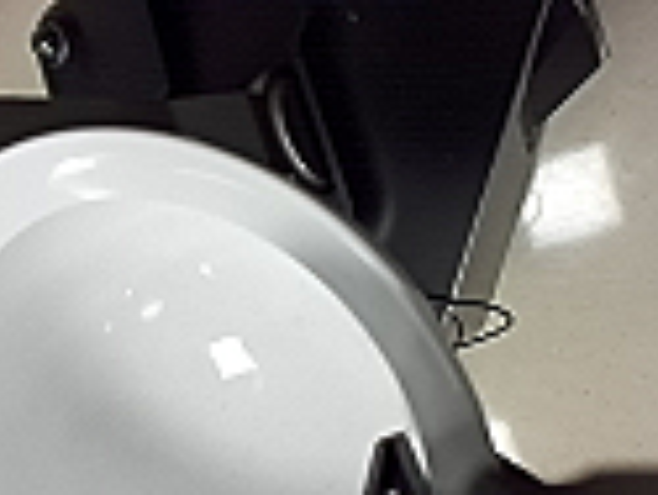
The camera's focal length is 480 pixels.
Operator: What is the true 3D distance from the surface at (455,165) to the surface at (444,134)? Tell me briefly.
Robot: Close to 2.9 cm.
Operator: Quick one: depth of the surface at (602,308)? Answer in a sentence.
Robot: That's 68.1 cm.
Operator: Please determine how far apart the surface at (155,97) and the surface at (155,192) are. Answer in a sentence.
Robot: I get 49.2 cm.
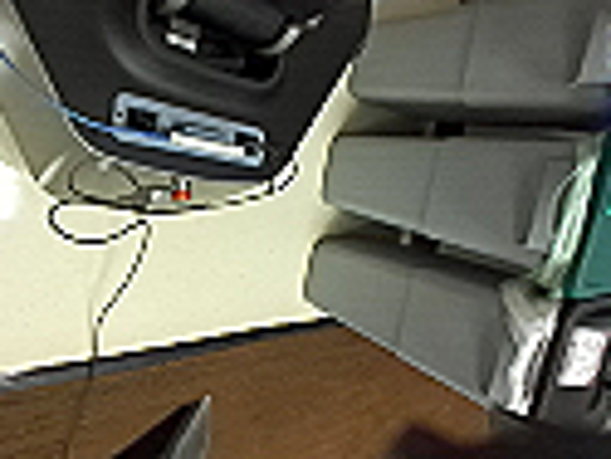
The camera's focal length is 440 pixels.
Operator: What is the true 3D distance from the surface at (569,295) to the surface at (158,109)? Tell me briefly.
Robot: Close to 76.8 cm.
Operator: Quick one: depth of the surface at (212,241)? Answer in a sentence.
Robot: That's 105.3 cm.
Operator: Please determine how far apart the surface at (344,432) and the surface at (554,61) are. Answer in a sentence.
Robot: I get 134.9 cm.
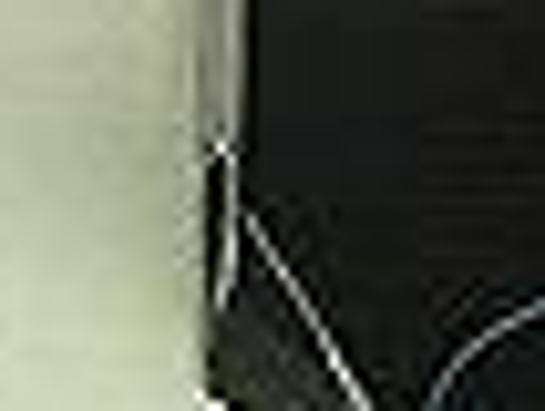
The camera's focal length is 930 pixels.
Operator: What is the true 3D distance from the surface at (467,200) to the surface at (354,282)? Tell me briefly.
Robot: Close to 6.4 cm.
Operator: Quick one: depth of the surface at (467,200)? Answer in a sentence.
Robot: That's 41.5 cm.
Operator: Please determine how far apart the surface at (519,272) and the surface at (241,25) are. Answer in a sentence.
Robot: I get 17.1 cm.
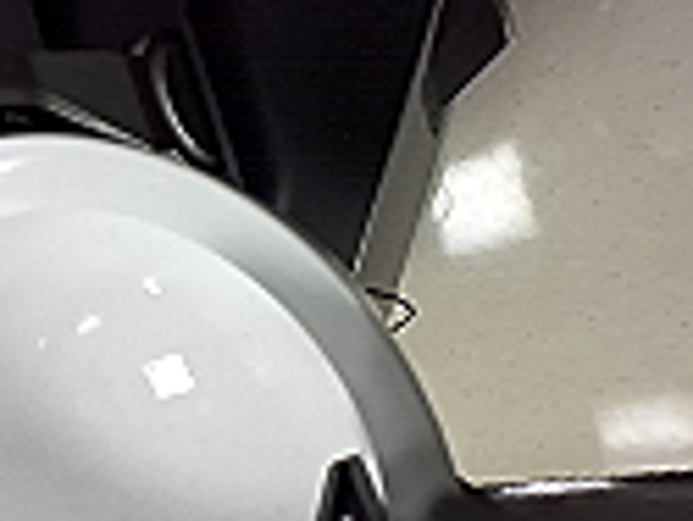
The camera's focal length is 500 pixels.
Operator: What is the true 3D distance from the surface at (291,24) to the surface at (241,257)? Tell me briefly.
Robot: Close to 34.2 cm.
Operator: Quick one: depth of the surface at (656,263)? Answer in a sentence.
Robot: That's 68.2 cm.
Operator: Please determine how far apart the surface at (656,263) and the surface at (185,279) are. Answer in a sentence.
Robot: I get 70.2 cm.
